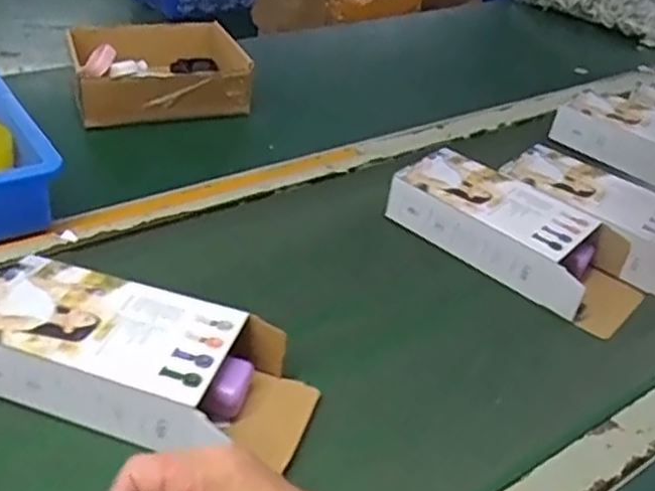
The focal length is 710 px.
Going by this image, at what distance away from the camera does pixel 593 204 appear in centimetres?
72.8

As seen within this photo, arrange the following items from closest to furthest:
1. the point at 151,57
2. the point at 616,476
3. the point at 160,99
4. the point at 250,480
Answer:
the point at 250,480 → the point at 616,476 → the point at 160,99 → the point at 151,57

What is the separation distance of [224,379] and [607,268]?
0.411 meters

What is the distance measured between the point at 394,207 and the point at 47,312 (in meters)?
0.365

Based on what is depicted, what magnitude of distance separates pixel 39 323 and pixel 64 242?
16.9 centimetres

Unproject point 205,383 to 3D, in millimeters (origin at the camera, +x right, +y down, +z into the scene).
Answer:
(-84, 95, 489)

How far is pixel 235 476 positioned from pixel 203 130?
67.5cm

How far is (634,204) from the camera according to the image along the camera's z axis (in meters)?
0.734

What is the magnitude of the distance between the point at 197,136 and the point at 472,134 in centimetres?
36.0

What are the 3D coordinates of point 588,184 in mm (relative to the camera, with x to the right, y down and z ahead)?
(275, -64, 752)

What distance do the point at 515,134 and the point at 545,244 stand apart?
343 mm

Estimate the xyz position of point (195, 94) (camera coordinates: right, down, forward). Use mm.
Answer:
(-160, -184, 870)

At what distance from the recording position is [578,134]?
0.930 metres

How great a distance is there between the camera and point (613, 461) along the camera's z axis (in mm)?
533

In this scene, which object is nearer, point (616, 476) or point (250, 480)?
point (250, 480)

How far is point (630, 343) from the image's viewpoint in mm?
640

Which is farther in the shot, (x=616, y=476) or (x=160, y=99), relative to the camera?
(x=160, y=99)

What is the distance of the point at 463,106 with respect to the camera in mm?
1380

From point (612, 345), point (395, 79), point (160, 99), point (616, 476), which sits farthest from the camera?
point (395, 79)

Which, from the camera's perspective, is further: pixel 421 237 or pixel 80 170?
pixel 80 170

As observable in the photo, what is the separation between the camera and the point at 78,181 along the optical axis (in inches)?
34.18

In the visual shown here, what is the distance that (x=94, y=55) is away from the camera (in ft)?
3.078

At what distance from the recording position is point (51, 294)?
0.539 meters
